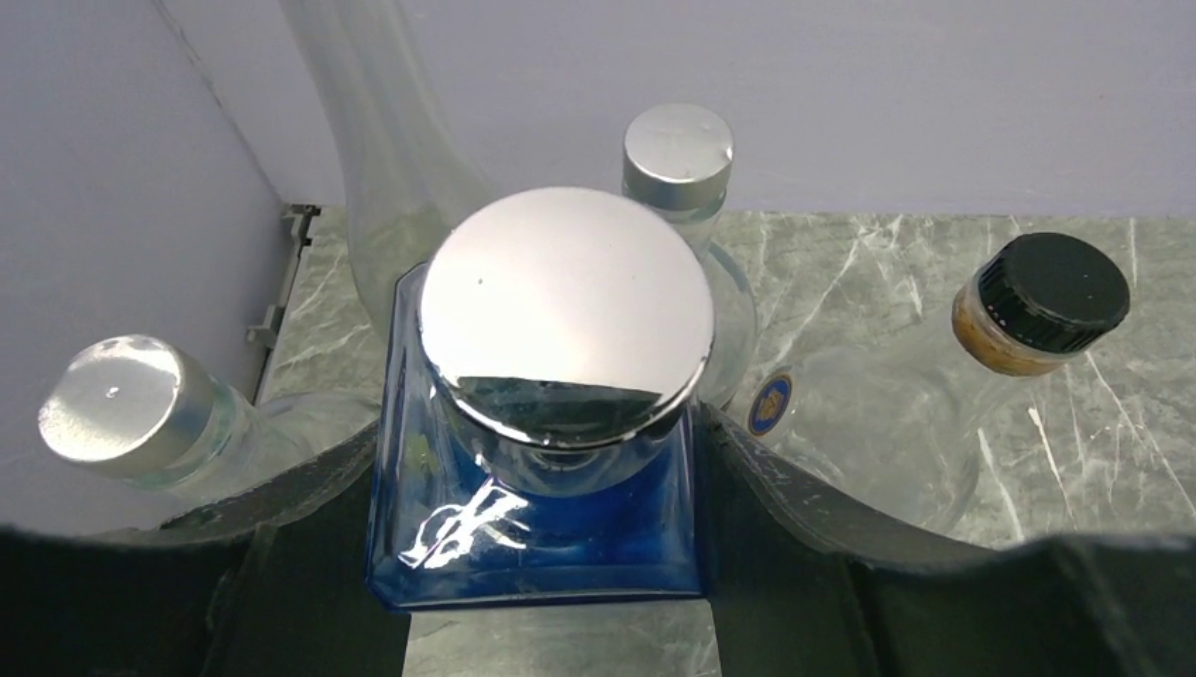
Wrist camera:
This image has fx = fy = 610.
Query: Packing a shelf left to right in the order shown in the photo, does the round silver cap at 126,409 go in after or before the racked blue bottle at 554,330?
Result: before
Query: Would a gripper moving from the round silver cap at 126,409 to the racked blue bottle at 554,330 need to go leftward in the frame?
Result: no
